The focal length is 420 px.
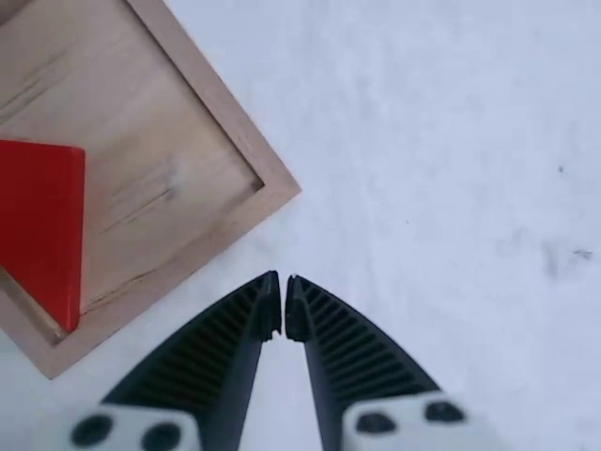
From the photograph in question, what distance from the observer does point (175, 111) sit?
0.528 ft

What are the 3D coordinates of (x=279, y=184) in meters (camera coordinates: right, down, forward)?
(-0.012, -0.016, 0.167)

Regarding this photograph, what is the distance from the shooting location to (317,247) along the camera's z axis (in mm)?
173

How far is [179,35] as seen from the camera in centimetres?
15.7

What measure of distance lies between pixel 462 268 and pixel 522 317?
35 mm

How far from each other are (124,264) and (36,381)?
0.062 m

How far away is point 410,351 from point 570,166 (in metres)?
0.102

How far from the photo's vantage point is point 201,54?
0.158 metres

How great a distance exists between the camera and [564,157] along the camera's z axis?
174mm

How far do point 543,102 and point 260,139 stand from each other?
11.4 centimetres

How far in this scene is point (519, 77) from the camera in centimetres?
16.8

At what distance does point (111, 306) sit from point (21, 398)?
0.055 metres

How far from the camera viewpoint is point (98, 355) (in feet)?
0.569

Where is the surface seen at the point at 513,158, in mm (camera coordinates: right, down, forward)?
(82, -27, 173)

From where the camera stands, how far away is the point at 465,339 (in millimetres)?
183

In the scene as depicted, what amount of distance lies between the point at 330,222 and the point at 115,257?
0.283 feet

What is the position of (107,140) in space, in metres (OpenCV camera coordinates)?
(-0.077, -0.032, 0.161)

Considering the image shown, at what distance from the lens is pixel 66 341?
6.74 inches
